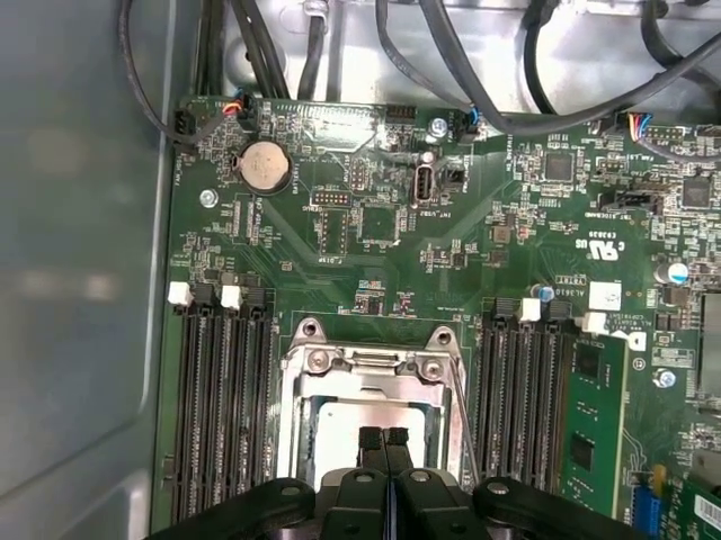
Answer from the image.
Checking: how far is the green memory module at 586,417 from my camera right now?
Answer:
0.166 meters
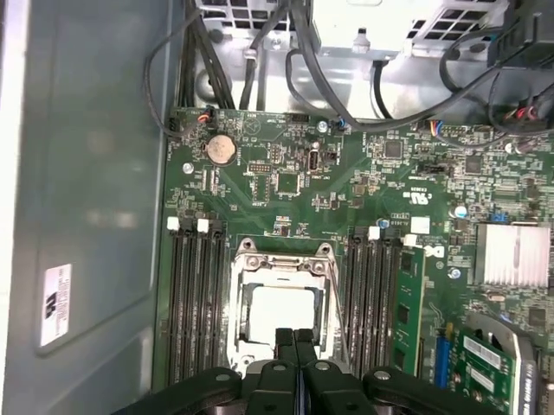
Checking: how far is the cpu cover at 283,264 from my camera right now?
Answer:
0.239 meters
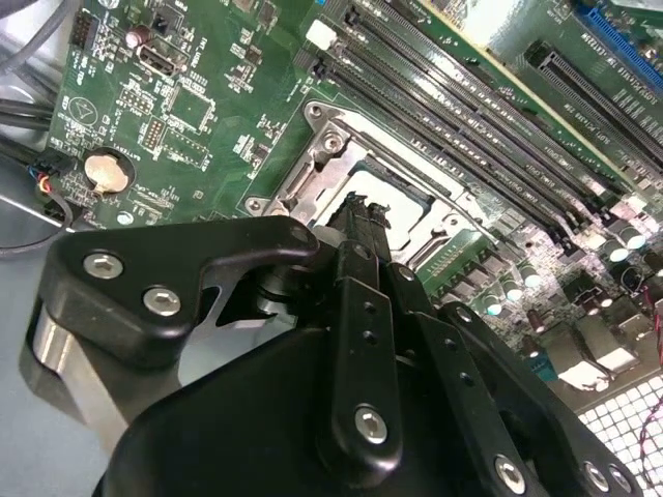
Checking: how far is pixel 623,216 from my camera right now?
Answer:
0.176 meters
